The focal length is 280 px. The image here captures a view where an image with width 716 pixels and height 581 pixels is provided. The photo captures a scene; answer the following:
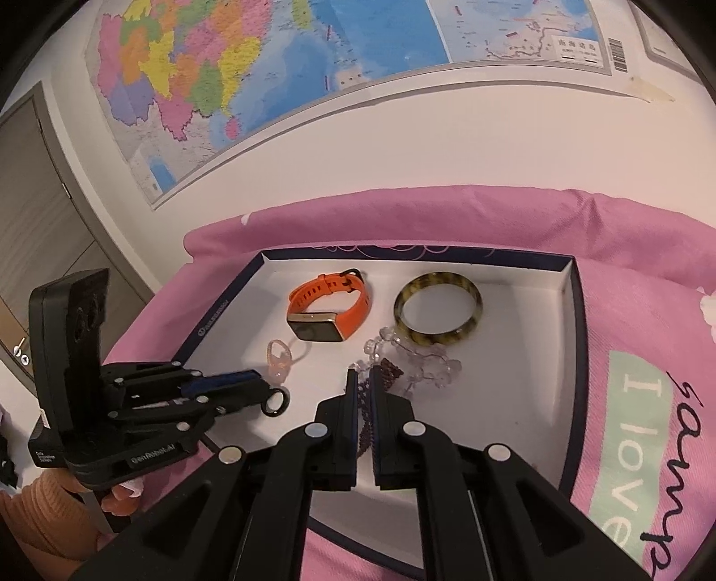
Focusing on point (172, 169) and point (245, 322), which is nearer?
point (245, 322)

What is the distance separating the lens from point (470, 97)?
0.157 meters

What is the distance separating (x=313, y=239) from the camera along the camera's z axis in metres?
0.331

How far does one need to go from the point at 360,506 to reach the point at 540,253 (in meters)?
0.182

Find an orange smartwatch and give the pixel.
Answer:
(329,309)

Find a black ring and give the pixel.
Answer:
(275, 402)

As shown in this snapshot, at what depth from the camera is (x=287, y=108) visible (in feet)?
0.753

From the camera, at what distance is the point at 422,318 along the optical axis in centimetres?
18.4

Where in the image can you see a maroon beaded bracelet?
[387,371]

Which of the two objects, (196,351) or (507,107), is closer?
(507,107)

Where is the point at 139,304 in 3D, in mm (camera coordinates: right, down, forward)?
(-1151, -27, 1097)

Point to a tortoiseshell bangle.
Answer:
(439, 309)

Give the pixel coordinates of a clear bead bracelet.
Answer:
[430,362]

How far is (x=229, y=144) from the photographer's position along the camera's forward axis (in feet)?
0.978

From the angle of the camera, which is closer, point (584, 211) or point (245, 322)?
point (584, 211)

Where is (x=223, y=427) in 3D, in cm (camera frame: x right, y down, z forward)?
(-10.4, 9.0, 17.8)

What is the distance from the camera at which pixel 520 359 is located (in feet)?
0.453

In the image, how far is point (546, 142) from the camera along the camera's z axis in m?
0.152

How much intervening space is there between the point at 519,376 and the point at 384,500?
99 millimetres

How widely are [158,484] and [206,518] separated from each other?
213 mm

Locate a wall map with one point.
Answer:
[313, 67]

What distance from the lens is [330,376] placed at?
0.589 ft

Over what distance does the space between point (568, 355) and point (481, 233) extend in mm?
137
